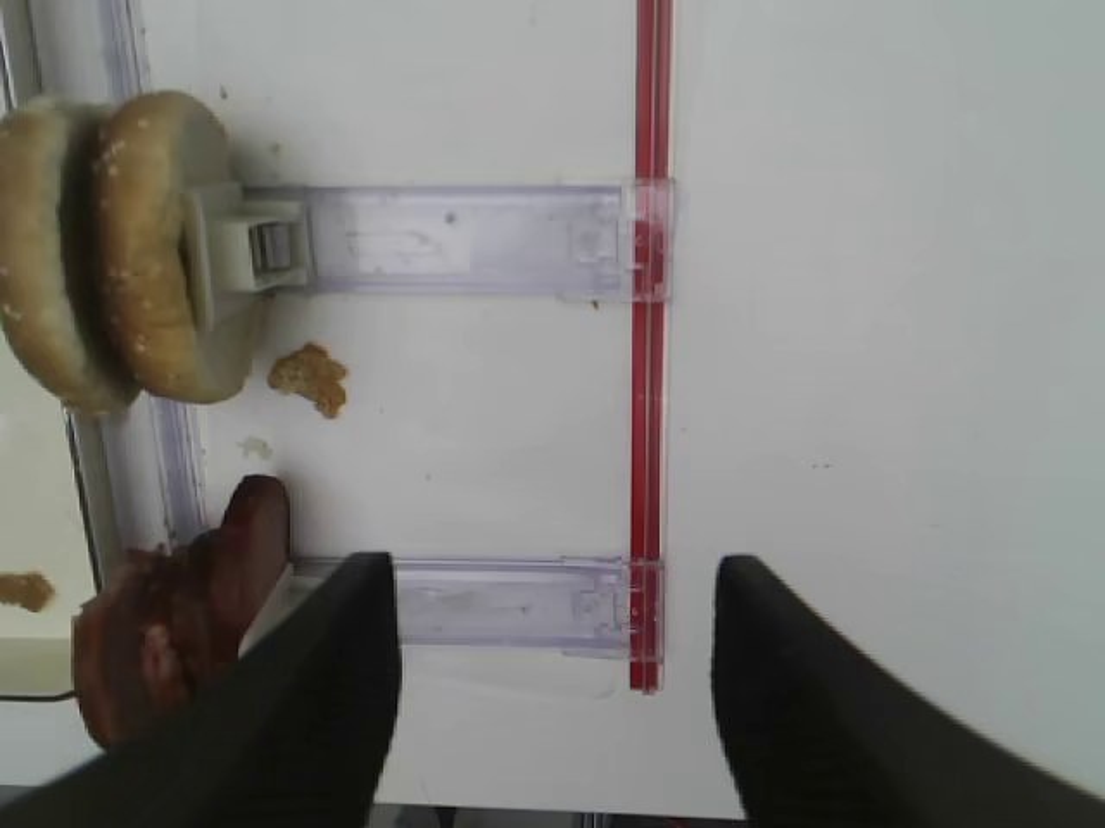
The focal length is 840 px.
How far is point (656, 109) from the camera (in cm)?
25.6
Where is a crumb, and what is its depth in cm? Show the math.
Pixel: (308, 375)
Edge pixels: (280, 359), (346, 393)
Size in the image = sqrt((346 - 280)^2 + (393 - 359)^2) = 74 px
Actual size ≈ 2.5 cm
Distance = focal length * actual size / size in the image = 840 * 2.5 / 74 = 28.4 cm
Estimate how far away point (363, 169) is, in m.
0.266
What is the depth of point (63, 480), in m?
0.302
